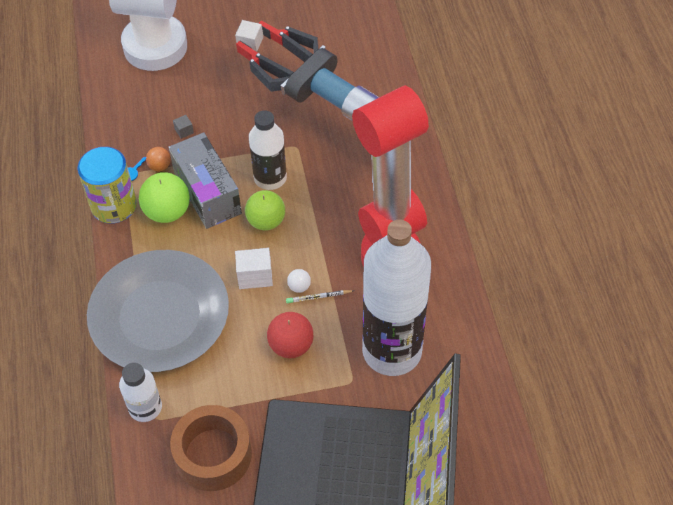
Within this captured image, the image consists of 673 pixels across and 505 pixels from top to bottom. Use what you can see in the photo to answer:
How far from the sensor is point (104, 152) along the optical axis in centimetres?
170.7

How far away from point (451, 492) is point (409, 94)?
51.2 centimetres

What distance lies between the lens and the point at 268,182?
1.78 meters

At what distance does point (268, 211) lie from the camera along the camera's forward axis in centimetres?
171.2

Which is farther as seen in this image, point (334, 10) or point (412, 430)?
point (334, 10)

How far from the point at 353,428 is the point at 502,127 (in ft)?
5.44

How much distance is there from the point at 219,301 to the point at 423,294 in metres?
0.36

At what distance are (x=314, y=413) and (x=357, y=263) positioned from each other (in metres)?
0.27

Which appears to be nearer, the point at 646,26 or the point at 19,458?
the point at 19,458

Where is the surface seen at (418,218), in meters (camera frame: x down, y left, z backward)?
(-0.050, -0.119, -1.612)

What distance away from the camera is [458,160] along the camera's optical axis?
2.98m

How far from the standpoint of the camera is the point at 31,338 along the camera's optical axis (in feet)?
8.84

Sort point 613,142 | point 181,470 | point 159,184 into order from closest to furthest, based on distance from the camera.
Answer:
point 181,470, point 159,184, point 613,142

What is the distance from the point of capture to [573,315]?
2710 millimetres

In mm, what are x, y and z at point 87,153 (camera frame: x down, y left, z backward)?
(-152, 383, -1706)

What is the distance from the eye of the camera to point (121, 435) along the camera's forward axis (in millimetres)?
1565

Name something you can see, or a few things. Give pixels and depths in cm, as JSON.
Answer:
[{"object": "cube", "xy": [250, 34], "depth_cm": 179.8}, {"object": "plate", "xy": [158, 310], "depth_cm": 167.3}]

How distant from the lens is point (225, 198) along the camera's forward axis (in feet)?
5.65
